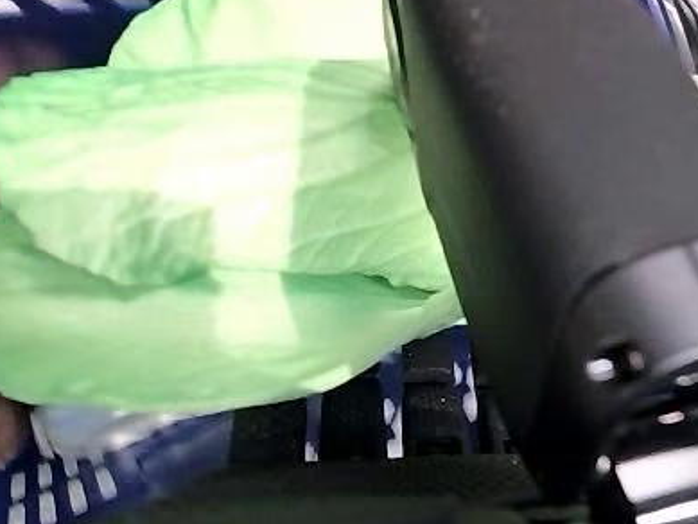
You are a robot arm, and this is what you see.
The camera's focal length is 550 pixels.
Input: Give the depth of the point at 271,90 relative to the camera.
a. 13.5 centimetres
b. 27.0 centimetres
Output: a. 13.5 centimetres
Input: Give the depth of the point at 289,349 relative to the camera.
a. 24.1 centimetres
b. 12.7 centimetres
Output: b. 12.7 centimetres
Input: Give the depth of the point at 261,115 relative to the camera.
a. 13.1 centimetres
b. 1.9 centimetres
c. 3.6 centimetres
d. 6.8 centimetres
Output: a. 13.1 centimetres
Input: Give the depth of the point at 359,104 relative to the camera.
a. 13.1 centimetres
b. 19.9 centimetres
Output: a. 13.1 centimetres
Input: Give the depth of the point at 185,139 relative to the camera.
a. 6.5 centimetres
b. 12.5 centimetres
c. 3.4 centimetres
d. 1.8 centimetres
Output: b. 12.5 centimetres
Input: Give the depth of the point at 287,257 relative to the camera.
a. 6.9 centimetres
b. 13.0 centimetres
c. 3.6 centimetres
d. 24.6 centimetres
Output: b. 13.0 centimetres
